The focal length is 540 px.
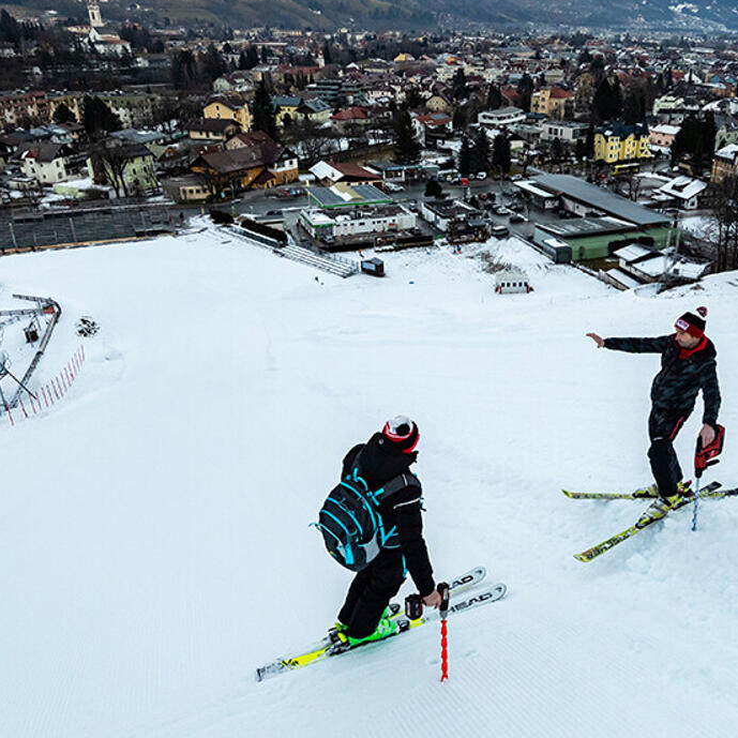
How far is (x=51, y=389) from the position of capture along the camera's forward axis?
1408cm

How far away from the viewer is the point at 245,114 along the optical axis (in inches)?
2391

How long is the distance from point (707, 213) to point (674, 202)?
276cm

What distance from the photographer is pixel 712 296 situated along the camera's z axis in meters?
14.6

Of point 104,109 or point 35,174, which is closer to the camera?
point 35,174

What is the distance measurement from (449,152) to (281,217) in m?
25.5

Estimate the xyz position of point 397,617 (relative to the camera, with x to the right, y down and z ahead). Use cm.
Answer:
(24, 205, 448)

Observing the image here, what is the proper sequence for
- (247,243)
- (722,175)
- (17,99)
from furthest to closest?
(17,99) > (722,175) > (247,243)

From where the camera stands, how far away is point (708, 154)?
141ft

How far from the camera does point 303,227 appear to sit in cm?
3231

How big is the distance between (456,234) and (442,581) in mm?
26964

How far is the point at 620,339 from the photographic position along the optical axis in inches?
192

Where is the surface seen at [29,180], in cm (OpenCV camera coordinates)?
(-2771, -1539, 4418)

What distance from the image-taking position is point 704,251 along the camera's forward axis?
1082 inches

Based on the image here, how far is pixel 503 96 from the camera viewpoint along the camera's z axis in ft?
238

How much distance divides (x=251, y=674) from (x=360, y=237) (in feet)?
91.7

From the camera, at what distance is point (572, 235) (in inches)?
1116

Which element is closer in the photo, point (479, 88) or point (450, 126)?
point (450, 126)

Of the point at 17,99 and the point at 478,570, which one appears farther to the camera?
the point at 17,99

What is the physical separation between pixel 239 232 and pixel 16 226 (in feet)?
49.3

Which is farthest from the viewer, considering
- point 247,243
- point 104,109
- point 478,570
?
point 104,109

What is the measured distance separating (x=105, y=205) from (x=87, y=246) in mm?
10516

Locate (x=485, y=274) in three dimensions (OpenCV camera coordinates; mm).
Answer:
(5408, -4371, 25145)
